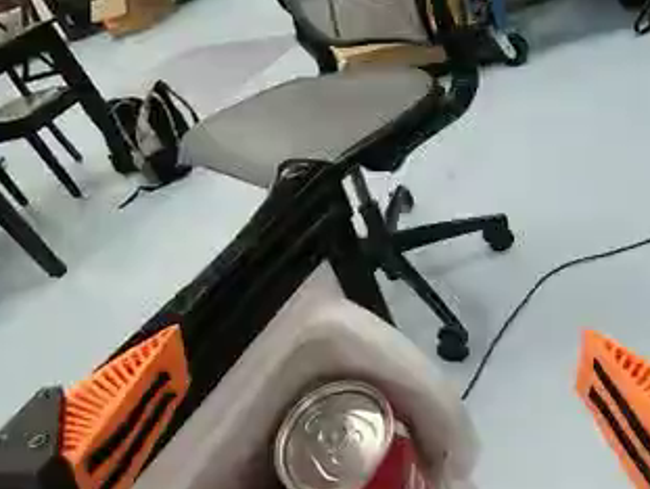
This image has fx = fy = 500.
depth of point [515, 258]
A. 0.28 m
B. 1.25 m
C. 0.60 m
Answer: B
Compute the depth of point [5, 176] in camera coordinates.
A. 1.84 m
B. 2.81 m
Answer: B
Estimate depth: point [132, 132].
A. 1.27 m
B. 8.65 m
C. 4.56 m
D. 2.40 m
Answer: D
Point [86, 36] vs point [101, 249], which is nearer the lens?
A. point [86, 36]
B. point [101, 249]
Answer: B
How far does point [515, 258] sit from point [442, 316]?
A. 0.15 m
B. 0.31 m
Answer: B
